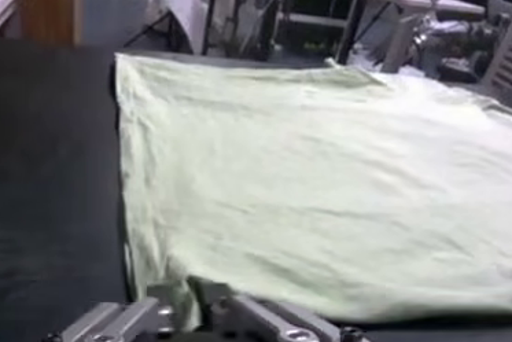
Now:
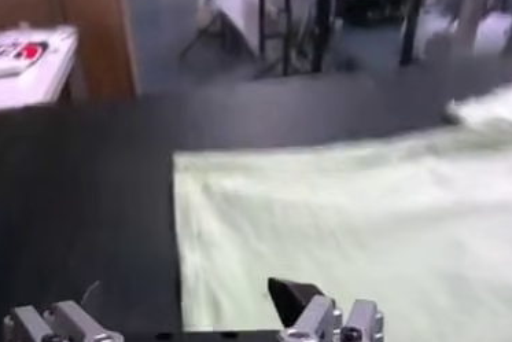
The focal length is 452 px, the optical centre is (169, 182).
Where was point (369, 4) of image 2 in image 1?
[309, 34]
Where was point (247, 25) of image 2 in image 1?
[193, 29]
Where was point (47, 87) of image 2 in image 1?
out of view
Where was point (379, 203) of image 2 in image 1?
[309, 175]
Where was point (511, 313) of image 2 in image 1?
[422, 280]
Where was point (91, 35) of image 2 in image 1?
out of view
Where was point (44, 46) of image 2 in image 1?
out of view
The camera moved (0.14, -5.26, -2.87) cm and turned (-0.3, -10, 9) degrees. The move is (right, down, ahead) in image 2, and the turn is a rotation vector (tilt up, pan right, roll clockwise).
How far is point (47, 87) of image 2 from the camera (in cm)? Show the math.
In image 1: out of view, so can't triangulate
Depth: about 78.4 cm
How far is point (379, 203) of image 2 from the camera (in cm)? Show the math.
In image 1: (309, 175)
Lens distortion: small
With the camera's turn undone = (309, 175) rotated by (0.3, 10, -9) degrees = (398, 142)
Disparity in y = 142 - 203 = -61 px
Pixels from centre = 142 - 182 = -40 px
Depth = (focal length * move down - pixels from centre * move ahead) / disparity = (452 * (-5.26) - (-40) * (-2.87)) / (-61) = (-2377.52 - 114.8) / (-61) = -2492.32 / (-61) = 40.9 cm
